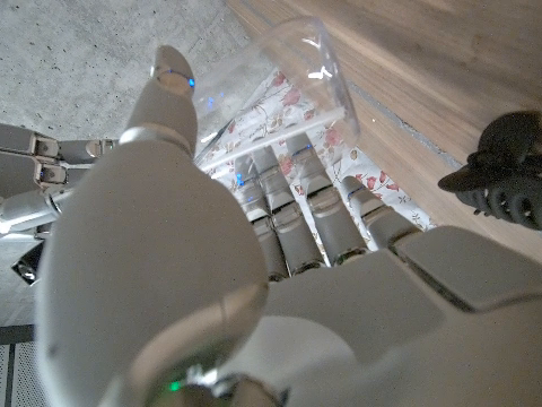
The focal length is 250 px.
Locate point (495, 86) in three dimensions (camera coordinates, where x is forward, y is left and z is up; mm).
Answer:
(136, -115, 55)

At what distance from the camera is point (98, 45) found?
1.997 feet

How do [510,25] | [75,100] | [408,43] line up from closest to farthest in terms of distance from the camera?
[510,25], [408,43], [75,100]

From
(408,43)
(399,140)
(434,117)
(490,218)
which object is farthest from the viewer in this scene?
(399,140)

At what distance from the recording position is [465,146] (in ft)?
0.656

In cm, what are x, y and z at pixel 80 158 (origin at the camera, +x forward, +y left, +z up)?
(21.8, 17.0, 3.6)

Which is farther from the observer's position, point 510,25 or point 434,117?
point 434,117

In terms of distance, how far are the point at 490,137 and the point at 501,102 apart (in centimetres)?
1.7

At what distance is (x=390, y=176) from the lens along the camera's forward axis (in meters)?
0.507

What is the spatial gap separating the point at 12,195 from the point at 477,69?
1.049 feet

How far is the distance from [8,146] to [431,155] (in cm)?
37.9

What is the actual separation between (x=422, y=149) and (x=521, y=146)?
0.152 m

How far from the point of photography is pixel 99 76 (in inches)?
25.66

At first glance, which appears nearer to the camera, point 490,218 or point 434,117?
point 434,117

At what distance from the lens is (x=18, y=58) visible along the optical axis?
1.817ft

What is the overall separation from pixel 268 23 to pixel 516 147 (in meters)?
0.436

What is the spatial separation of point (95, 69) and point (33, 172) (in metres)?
0.588

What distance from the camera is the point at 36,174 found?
200mm

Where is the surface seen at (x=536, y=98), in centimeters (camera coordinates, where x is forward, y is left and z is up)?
(12.2, -12.1, 4.4)

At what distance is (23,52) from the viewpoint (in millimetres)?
551

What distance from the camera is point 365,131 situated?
41.7 cm

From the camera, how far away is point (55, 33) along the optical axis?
558 millimetres

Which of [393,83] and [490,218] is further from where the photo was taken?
[490,218]
